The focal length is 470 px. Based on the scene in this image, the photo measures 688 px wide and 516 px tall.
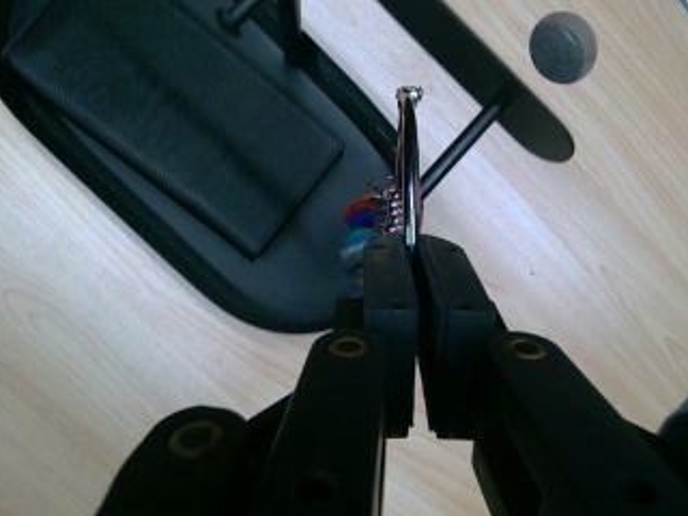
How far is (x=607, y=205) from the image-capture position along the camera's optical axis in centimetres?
32.8

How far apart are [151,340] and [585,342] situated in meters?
0.305

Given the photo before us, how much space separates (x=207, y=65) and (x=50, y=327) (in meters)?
0.196

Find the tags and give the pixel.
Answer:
(362,222)

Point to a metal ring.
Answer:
[407, 151]

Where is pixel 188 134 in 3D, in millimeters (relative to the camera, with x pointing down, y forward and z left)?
(-77, 296, 96)

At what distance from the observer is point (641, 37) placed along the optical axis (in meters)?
0.323

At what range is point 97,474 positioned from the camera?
0.318 m

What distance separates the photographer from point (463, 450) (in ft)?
1.088

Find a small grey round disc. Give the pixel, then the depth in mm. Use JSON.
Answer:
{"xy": [564, 44], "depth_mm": 320}

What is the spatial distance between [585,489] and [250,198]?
0.886ft

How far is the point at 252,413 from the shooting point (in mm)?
321

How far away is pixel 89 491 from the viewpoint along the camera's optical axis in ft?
1.044

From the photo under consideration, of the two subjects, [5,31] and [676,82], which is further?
[676,82]

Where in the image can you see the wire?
(411, 183)

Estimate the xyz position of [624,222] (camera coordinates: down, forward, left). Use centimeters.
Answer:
(-2.6, 33.0, -20.6)

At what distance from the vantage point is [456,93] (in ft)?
1.042

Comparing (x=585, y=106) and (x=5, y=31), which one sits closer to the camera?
(x=5, y=31)

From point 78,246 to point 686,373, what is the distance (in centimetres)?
44.3

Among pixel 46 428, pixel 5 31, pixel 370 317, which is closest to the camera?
pixel 370 317

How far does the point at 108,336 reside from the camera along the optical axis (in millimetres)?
313
